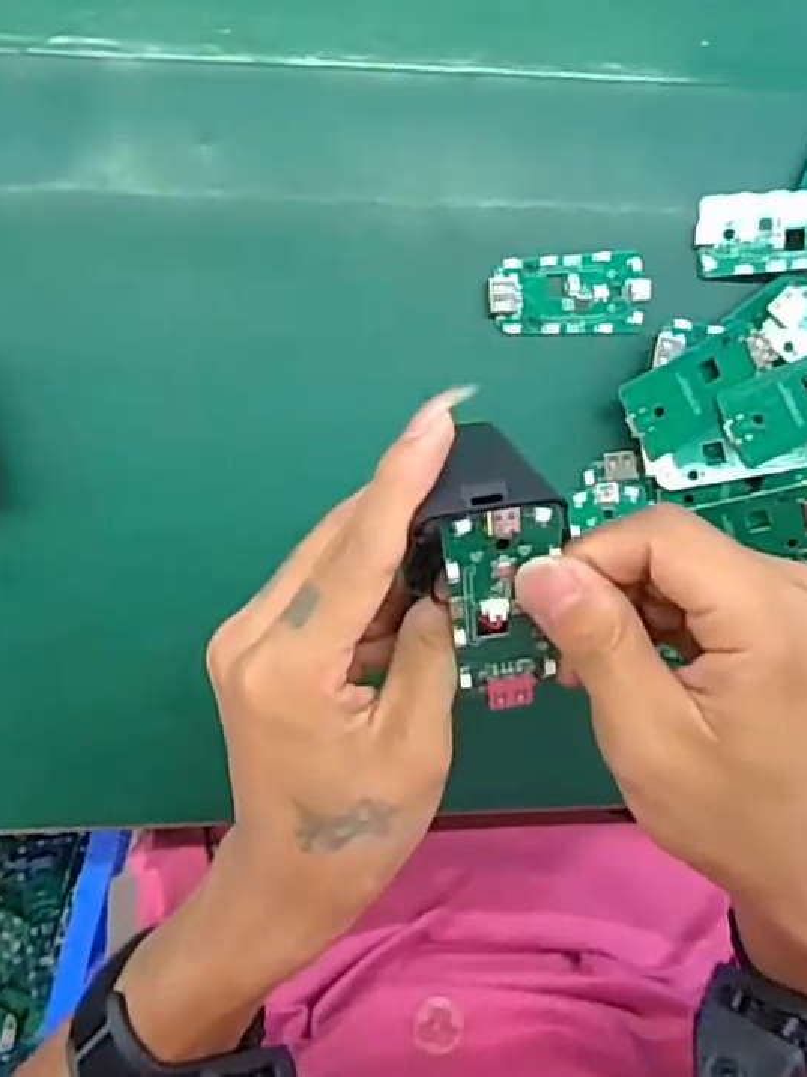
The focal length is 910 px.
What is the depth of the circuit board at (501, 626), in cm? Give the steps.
Edge pixels: (501, 507), (514, 708)
Physical size ≈ 5.6 cm
Apparent size = √((514 − 501)² + (708 − 507)²) = 201 px
Depth = focal length × physical size ÷ apparent size = 910 × 5.6 ÷ 201 = 25.4 cm
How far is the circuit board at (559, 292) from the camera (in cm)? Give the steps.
Edge pixels: (486, 292), (652, 292)
Physical size ≈ 6.6 cm
Apparent size = 652 − 486 = 166 px
Depth = focal length × physical size ÷ apparent size = 910 × 6.6 ÷ 166 = 36.2 cm
